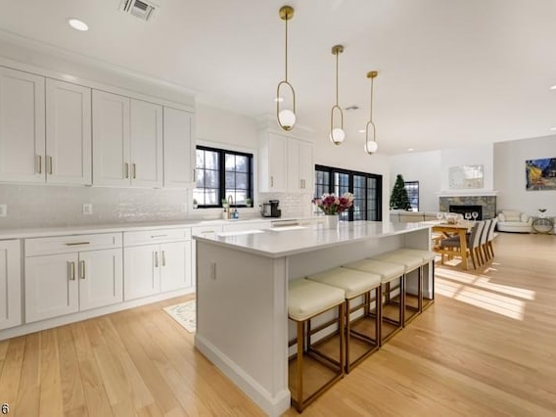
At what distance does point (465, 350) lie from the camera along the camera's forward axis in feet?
7.49

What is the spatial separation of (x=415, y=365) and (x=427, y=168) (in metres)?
12.9

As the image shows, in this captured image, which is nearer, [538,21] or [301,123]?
[538,21]

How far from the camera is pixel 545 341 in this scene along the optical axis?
2442mm

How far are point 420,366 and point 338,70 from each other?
3.06 meters

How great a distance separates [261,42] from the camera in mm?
2597

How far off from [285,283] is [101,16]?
262 centimetres

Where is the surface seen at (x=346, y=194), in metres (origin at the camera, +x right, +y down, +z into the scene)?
(0.73, -0.15, 2.93)

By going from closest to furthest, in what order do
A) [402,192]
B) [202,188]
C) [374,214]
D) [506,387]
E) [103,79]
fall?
[506,387] → [103,79] → [202,188] → [374,214] → [402,192]

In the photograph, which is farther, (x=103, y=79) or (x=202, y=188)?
(x=202, y=188)

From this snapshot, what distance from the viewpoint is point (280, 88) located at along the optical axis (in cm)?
365

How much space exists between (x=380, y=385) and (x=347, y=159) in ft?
20.1

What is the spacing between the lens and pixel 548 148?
31.9 feet

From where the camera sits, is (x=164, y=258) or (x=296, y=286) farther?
(x=164, y=258)

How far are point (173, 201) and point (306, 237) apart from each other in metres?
2.45

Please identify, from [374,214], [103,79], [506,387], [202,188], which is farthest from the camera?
[374,214]

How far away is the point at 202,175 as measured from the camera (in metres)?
4.28

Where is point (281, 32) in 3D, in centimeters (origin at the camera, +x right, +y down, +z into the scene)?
(3, -160, 245)

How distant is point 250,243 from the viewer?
189 cm

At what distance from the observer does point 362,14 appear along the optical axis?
88.1 inches

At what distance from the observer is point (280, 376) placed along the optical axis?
1.62 meters

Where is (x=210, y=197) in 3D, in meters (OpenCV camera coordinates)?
(-1.10, -0.19, 4.38)

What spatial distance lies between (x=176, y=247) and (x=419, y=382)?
9.11 ft
